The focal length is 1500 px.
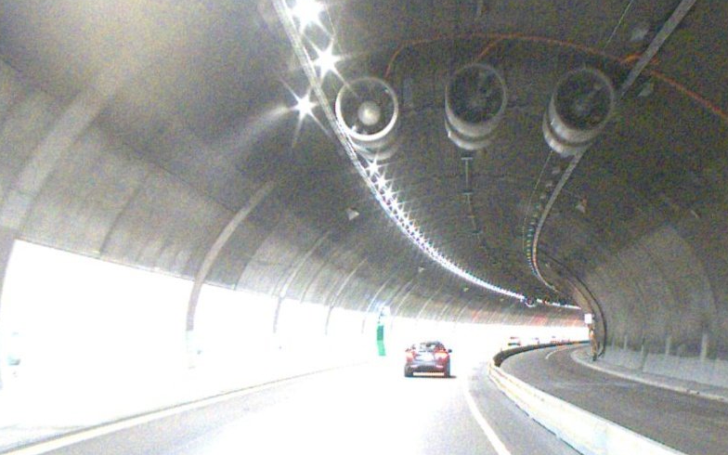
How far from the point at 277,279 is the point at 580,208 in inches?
510

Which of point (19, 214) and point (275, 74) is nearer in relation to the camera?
point (19, 214)

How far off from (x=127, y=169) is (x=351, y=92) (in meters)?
7.45

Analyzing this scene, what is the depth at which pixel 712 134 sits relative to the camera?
36.7 meters

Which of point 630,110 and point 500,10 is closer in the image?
point 500,10

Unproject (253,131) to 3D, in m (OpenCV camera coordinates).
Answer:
(-2.66, -2.21, 36.72)

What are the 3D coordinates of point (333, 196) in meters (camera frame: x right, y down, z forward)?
(-1.12, -1.10, 56.54)

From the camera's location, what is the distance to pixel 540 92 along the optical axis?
137 feet

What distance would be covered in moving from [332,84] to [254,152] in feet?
11.6

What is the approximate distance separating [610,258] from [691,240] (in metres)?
22.9

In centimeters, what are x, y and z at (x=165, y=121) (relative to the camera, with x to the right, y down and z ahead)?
(-387, -196, 2967)

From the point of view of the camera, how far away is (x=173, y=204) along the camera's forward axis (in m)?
35.9

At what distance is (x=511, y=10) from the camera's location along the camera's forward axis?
3211 centimetres

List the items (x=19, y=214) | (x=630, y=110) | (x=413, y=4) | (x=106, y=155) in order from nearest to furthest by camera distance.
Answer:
1. (x=19, y=214)
2. (x=106, y=155)
3. (x=413, y=4)
4. (x=630, y=110)

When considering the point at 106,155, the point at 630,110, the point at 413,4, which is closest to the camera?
the point at 106,155

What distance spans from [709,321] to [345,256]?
88.6 feet

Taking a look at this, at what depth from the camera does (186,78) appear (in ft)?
93.1

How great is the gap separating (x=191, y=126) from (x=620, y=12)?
9.18 m

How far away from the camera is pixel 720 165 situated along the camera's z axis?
39.0 m

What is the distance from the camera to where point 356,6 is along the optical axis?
30.0 metres

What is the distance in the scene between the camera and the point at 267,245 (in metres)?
53.4

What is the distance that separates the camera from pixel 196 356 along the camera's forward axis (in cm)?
4537
